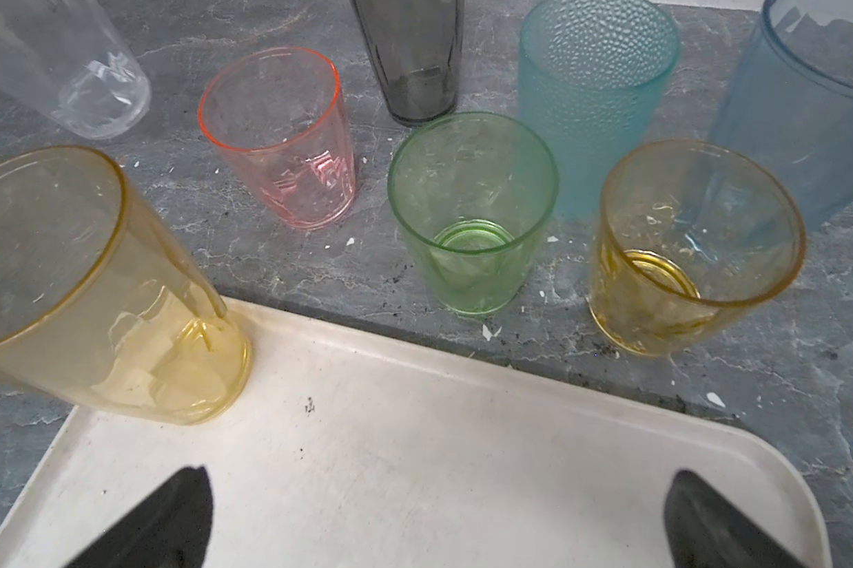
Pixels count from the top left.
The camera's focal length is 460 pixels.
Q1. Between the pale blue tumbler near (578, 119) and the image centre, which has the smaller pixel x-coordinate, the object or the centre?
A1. The centre

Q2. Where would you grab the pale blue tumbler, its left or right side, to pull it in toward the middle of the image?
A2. Left

